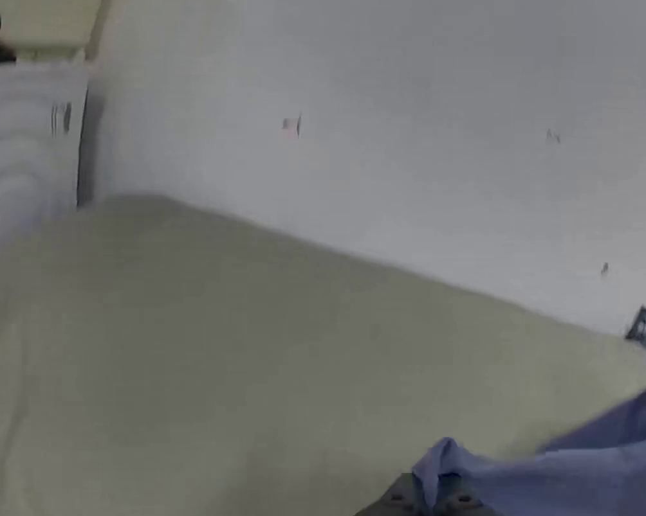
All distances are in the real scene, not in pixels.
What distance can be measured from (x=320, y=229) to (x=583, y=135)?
76.0 cm

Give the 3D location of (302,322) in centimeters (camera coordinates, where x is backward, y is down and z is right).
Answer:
(-58.5, 10.1, -3.4)

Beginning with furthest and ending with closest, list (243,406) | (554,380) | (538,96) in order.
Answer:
(538,96)
(554,380)
(243,406)

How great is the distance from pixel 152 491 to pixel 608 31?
4.193 feet

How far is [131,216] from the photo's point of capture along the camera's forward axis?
0.84 meters

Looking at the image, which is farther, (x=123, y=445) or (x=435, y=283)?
(x=435, y=283)

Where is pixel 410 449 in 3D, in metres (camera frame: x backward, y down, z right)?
(-0.366, 0.217, 0.091)

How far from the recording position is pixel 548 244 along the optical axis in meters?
0.89

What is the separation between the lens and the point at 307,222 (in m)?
0.99

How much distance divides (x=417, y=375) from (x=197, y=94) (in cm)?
90.5

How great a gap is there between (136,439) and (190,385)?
0.318 ft

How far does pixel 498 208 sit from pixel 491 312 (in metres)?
0.29

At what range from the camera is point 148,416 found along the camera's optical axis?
0.35 metres

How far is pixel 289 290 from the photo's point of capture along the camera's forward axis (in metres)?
0.68

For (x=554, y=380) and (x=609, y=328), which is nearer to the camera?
(x=554, y=380)

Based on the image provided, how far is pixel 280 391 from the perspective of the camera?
1.394 ft

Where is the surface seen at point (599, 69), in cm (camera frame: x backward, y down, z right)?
(-70.5, -55.6, 67.0)

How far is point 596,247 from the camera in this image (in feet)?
2.82

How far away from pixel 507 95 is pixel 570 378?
0.70m

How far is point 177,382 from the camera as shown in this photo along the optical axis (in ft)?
1.33

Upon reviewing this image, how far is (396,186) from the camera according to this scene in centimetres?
92.2

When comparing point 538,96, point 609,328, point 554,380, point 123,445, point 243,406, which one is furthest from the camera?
point 609,328

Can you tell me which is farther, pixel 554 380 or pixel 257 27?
pixel 257 27
